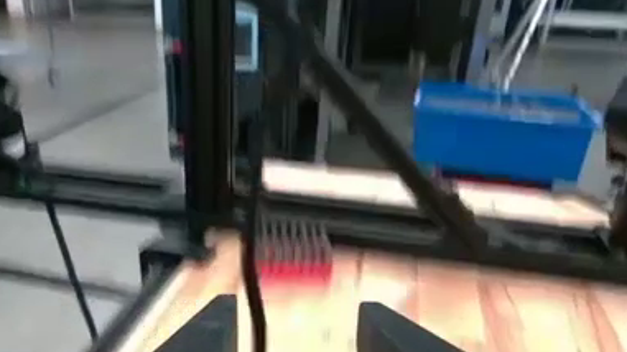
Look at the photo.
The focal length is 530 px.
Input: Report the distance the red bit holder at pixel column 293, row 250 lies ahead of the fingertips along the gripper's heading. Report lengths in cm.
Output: 29.6 cm.
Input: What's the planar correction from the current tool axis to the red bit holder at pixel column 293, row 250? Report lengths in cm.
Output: 2.3 cm to the right, 10.9 cm down.
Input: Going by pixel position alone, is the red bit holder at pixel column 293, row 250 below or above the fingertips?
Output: Above.
